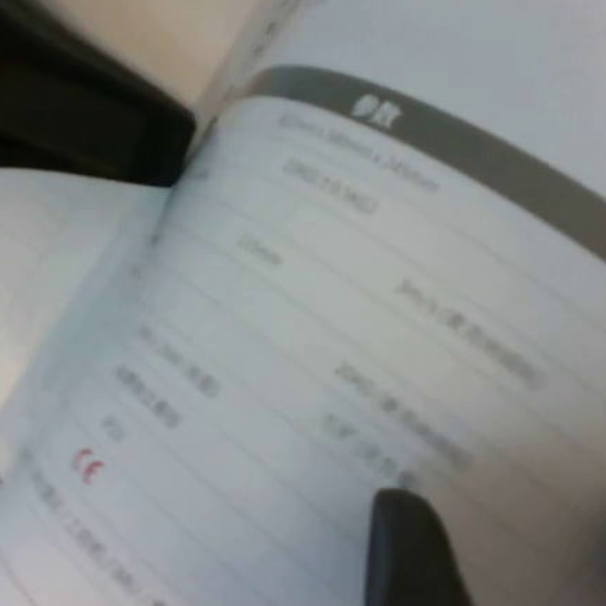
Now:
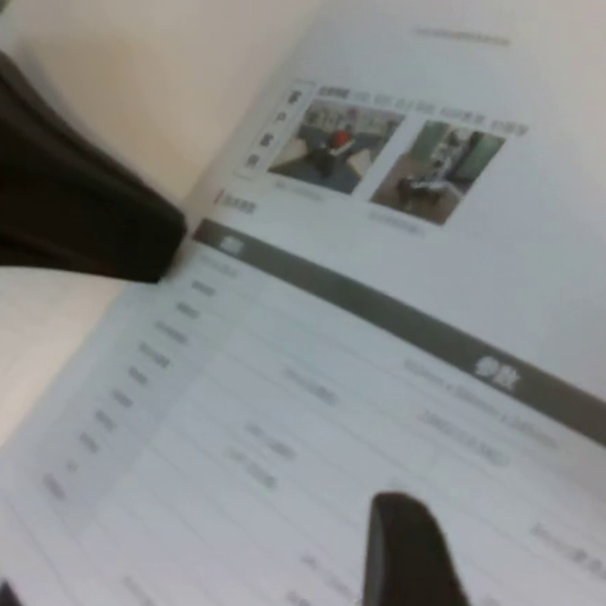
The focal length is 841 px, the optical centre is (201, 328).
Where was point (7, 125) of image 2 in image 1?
[7, 9]
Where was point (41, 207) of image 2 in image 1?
[49, 103]
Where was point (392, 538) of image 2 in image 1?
on the gripper
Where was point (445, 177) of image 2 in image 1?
moved
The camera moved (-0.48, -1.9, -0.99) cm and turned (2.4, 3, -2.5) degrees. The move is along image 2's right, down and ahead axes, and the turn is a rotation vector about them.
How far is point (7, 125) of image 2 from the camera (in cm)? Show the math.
In image 1: (7, 9)
Lens distortion: small
Without the rotation = (7, 9) rotated by (-2.4, -3, 2.5) degrees = (-23, 36)
Parallax in y = 36 - 125 = -89 px
Pixels from centre = 36 - 328 = -292 px
Depth = (focal length * move down - pixels from centre * move ahead) / parallax = (841 * (-1.9) - (-292) * (-0.99)) / (-89) = (-1597.9 - 289.08) / (-89) = -1886.98 / (-89) = 21.2 cm
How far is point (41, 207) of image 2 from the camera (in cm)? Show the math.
In image 1: (49, 103)
Lens distortion: small
Without the rotation = (49, 103) rotated by (-2.4, -3, 2.5) degrees = (14, 131)
Parallax in y = 131 - 207 = -76 px
Pixels from centre = 131 - 328 = -197 px
Depth = (focal length * move down - pixels from centre * move ahead) / parallax = (841 * (-1.9) - (-197) * (-0.99)) / (-76) = (-1597.9 - 195.03) / (-76) = -1792.93 / (-76) = 23.6 cm
